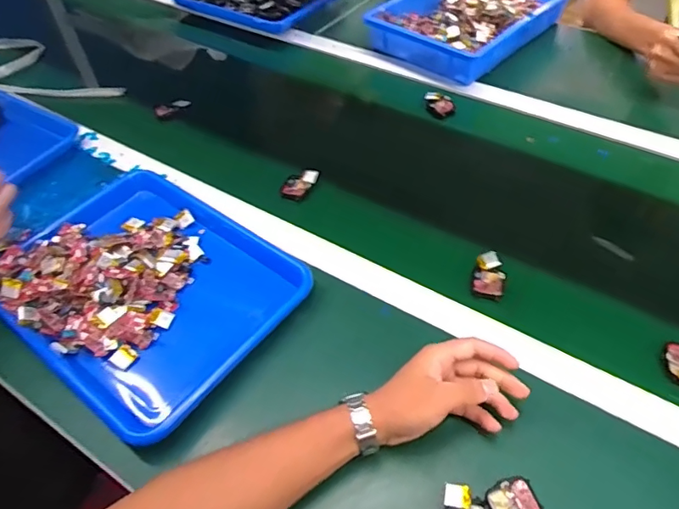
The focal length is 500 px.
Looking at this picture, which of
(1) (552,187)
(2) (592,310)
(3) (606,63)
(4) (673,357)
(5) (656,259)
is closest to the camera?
(4) (673,357)

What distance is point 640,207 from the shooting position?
3.352 ft

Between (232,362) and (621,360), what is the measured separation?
40.2cm

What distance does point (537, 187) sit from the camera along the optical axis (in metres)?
1.224

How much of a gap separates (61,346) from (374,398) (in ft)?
1.096

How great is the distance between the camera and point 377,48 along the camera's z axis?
902mm

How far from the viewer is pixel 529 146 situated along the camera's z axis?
2.467 feet

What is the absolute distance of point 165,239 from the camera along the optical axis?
2.038 ft

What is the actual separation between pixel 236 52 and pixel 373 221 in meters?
0.798

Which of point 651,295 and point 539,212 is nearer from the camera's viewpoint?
point 651,295

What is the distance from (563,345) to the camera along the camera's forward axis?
1.749 feet

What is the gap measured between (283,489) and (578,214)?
0.997 metres

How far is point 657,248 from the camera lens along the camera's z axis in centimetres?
99.5

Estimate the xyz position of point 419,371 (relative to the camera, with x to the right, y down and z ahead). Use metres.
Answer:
(0.071, 0.103, 0.440)

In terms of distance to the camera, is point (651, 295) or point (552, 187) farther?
point (552, 187)

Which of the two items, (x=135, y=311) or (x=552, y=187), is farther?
(x=552, y=187)

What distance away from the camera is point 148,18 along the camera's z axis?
53.17 inches

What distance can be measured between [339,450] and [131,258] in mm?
343

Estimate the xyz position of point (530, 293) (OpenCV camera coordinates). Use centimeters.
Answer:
(21.8, 4.5, 56.3)

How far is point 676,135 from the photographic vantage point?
795mm

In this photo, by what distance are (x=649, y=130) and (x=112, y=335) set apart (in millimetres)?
852

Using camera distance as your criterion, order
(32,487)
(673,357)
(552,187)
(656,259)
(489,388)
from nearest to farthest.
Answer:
1. (489,388)
2. (673,357)
3. (32,487)
4. (656,259)
5. (552,187)

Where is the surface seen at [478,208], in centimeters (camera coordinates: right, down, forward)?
(37.4, -12.4, 133.3)
